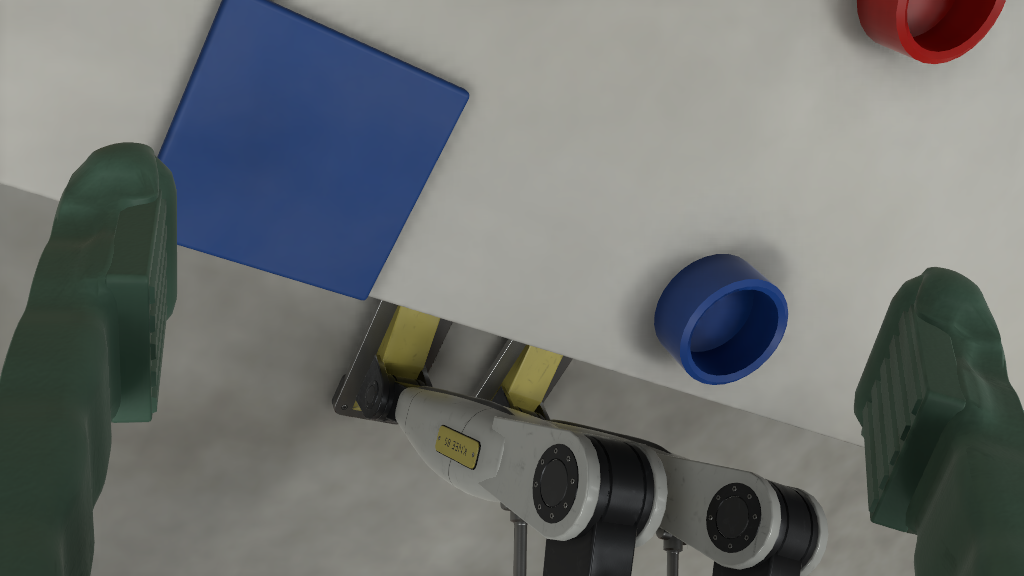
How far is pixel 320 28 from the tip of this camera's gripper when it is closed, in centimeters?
17.7

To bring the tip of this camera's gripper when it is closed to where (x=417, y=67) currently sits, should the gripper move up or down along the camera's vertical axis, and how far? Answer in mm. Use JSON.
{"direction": "up", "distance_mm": 76}

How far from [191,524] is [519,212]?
109.2 cm

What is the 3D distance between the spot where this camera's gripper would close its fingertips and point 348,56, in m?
0.177

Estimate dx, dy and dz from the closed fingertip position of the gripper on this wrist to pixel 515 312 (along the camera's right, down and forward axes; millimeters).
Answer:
(-2, 11, 232)

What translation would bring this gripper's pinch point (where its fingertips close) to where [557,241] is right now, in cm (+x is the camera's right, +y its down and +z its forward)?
(1.5, -1.8, 22.2)

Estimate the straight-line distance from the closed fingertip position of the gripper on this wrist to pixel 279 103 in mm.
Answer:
180

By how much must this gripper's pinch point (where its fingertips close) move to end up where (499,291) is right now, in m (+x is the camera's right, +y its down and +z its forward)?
(-0.009, 0.002, 0.224)

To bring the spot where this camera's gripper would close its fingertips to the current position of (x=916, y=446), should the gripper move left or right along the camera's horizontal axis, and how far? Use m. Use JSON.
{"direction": "right", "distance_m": 0.056}

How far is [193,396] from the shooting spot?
1.228 m

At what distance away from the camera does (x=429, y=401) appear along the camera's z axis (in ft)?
3.544

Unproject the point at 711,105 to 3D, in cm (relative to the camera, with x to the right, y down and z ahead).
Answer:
(8.0, -7.4, 39.3)

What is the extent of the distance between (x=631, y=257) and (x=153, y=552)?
1118 mm

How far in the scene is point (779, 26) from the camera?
0.386 metres

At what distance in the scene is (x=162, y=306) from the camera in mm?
157

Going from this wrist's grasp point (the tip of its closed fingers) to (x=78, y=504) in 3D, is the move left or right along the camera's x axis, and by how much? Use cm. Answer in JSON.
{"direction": "left", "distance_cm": 4.9}

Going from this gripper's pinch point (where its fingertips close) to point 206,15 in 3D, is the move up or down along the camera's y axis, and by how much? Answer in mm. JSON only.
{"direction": "up", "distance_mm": 86}

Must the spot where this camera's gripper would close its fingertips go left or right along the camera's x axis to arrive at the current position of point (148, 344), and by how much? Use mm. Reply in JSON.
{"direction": "left", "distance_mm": 55}

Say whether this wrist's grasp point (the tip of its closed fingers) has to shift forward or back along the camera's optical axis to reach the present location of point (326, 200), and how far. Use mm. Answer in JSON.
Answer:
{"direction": "forward", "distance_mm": 171}

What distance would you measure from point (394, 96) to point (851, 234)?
235 mm
